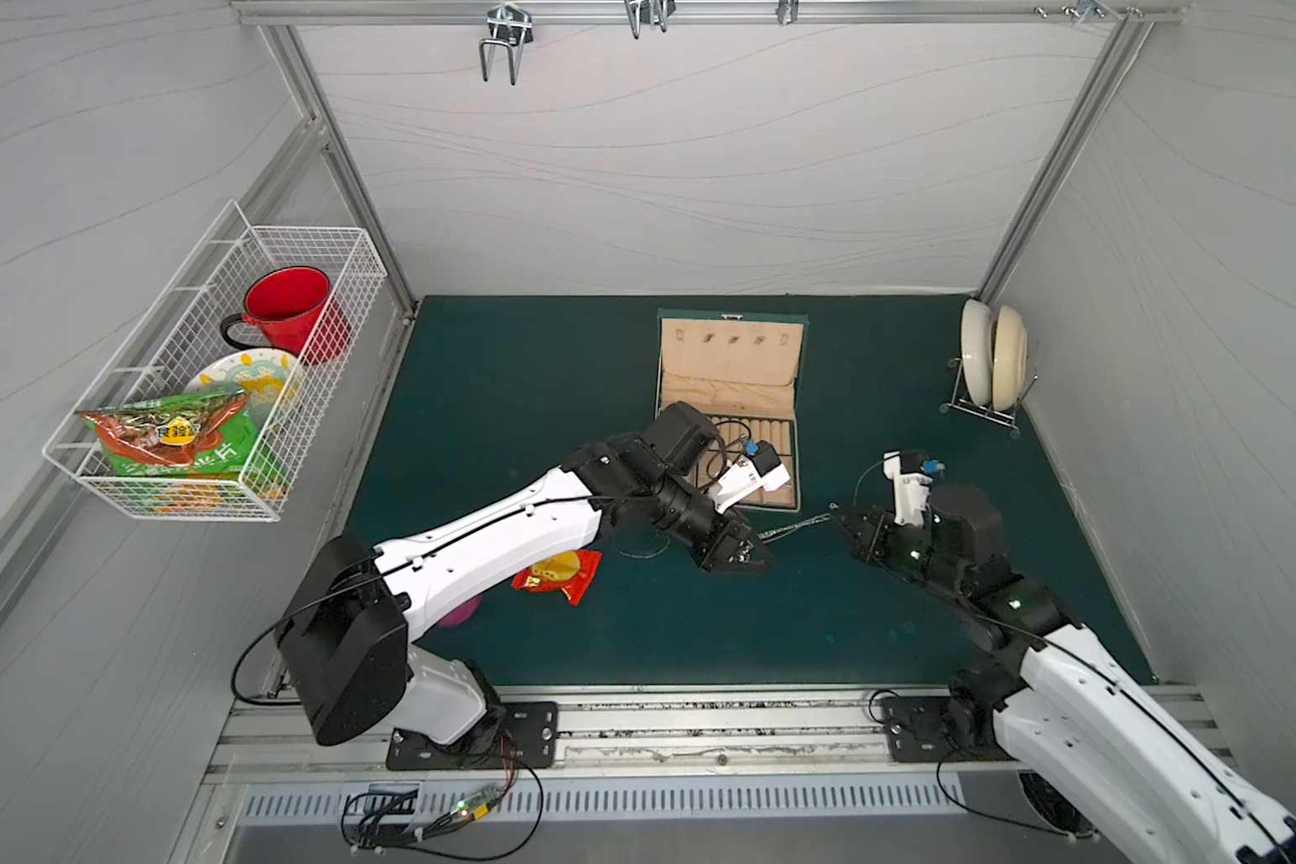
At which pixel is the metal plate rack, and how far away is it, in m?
(960, 401), 1.043 m
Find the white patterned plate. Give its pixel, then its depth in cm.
(269, 377), 68.4 cm
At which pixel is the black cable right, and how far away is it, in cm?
(964, 782), 72.3 cm
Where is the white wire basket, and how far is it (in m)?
(205, 406), 0.566 m
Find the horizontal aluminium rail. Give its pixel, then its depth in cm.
(637, 6), 77.7 cm
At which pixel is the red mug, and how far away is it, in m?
(289, 308), 0.671 m
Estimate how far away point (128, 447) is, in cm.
53.1
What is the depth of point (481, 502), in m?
0.509
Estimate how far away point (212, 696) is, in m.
0.738
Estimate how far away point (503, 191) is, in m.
1.062
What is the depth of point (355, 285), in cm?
75.0
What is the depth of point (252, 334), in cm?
67.5
